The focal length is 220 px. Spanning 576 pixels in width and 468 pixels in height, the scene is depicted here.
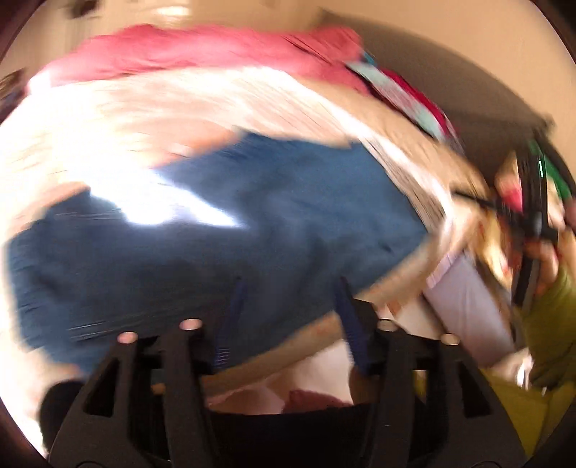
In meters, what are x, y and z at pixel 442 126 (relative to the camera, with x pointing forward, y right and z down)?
(0.820, 0.771, -0.512)

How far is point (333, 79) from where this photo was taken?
2.926ft

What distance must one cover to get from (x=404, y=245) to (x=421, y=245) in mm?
36

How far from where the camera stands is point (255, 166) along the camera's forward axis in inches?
9.70

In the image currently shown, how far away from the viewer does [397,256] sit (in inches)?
8.86

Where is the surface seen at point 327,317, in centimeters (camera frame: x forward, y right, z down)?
(16.4, 3.1, 7.0)

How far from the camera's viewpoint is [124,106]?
0.29 m

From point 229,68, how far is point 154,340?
83.3 centimetres

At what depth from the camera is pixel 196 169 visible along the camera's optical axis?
0.733ft

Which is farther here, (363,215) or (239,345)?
(363,215)

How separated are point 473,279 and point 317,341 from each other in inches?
28.89

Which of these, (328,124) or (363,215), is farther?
(328,124)

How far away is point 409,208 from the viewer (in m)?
0.29

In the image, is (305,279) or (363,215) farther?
(363,215)

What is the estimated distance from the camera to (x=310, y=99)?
1.688ft

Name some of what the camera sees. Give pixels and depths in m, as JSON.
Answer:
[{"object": "pants", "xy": [216, 244], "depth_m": 0.171}]

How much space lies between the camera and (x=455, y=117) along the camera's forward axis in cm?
90.6

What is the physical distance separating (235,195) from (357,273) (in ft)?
0.46
